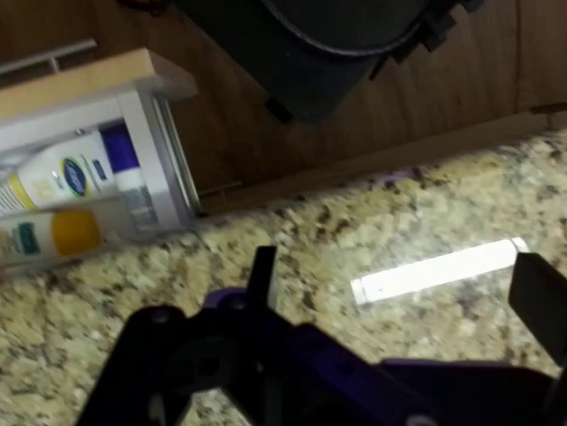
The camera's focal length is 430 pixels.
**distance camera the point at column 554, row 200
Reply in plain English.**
I'd estimate 33.7 cm.

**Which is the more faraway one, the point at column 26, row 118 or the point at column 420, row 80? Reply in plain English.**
The point at column 420, row 80 sits farther back.

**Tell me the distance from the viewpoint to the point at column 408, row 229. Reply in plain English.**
Looks like 34.8 cm.

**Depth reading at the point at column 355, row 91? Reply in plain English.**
Looks like 106.8 cm.

